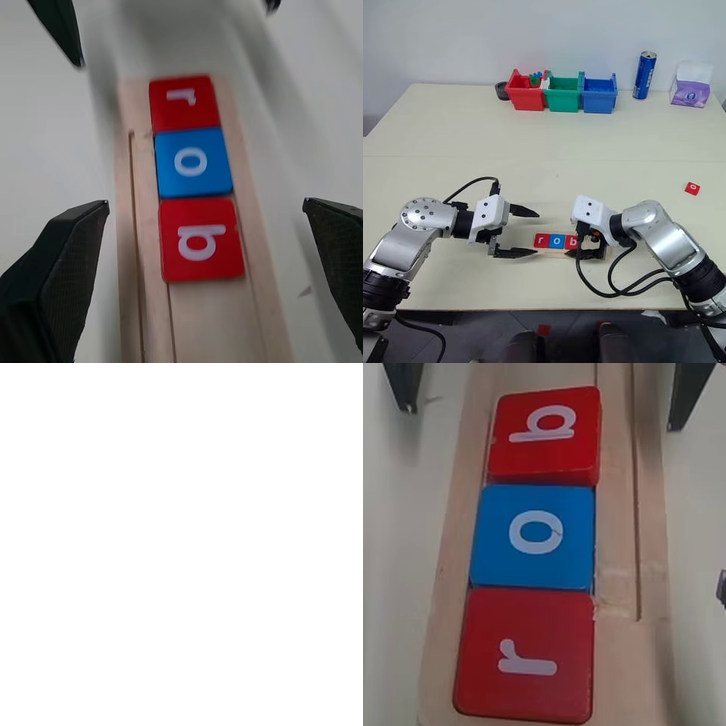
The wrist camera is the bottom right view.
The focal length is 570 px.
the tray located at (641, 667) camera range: 124mm
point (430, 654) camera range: 127mm
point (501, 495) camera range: 139mm
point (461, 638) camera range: 123mm
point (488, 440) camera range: 157mm
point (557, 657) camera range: 119mm
